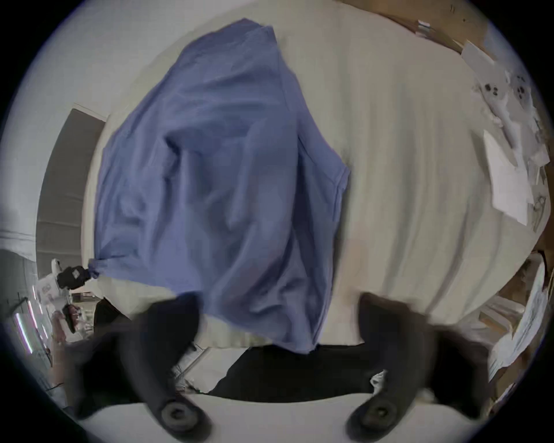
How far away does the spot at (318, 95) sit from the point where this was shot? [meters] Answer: 0.122 m
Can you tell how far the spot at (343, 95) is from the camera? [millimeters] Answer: 114 mm
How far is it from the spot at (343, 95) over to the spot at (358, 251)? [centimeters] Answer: 15.5 cm
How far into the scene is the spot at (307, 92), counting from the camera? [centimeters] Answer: 12.9 cm
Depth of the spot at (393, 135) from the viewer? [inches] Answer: 4.2 in
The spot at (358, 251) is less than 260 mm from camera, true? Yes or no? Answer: yes
